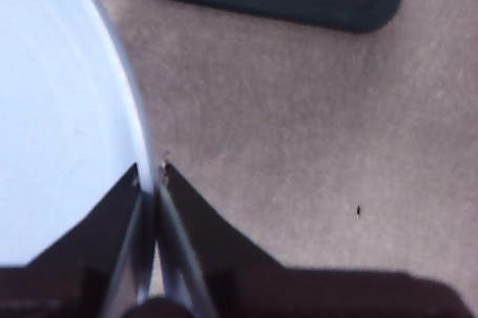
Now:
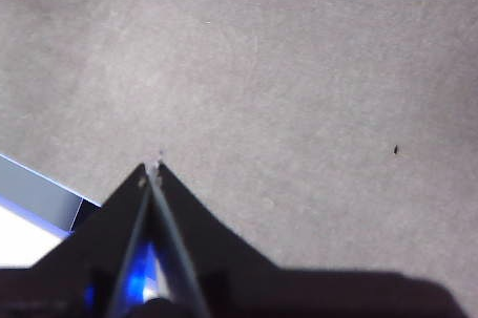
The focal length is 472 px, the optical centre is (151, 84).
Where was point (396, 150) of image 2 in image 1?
[359, 211]
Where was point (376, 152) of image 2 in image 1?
[338, 215]
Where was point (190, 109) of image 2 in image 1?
hidden
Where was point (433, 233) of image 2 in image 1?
hidden
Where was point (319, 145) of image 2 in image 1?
[277, 213]
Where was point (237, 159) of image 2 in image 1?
hidden
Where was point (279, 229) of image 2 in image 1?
hidden
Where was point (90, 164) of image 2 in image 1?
hidden
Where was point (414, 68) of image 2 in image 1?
[364, 120]
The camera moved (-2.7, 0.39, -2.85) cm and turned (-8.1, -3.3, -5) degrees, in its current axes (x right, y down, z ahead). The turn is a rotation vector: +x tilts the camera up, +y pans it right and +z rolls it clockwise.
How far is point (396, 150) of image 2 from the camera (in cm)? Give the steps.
Match in image 1: (359, 211)
Lens distortion: small
With the camera's turn undone = (359, 211) rotated by (8.1, 3.3, 5) degrees = (376, 163)
Disparity in x = 376 - 396 = -20 px
Pixels from centre = 376 - 151 = 225 px
Depth = (focal length * move right - pixels from centre * move ahead) / disparity = (472 * (-2.7) - 225 * (-2.85)) / (-20) = (-1274.4 - (-641.25)) / (-20) = -633.15 / (-20) = 31.7 cm
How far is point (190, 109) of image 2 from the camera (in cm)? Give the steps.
Match in image 1: hidden, so can't triangulate
Depth by eye ~ 38.0 cm
